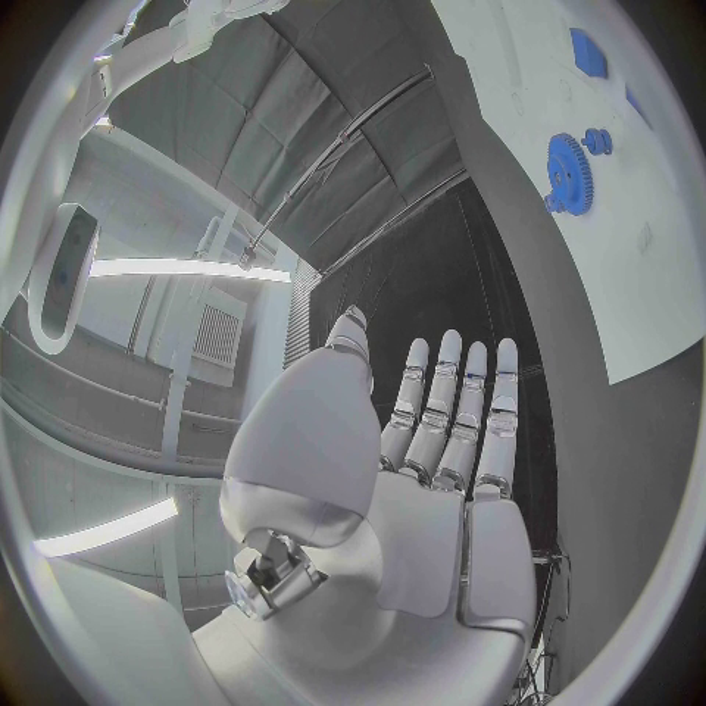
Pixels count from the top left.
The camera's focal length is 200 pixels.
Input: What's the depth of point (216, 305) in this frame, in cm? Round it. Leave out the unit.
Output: 189
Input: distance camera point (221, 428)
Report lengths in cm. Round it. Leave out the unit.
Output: 171
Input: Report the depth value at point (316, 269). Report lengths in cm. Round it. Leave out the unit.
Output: 152
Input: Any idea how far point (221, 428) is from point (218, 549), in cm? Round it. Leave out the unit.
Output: 103
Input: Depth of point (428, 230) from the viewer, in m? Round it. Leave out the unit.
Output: 0.89
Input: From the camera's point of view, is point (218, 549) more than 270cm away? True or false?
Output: False
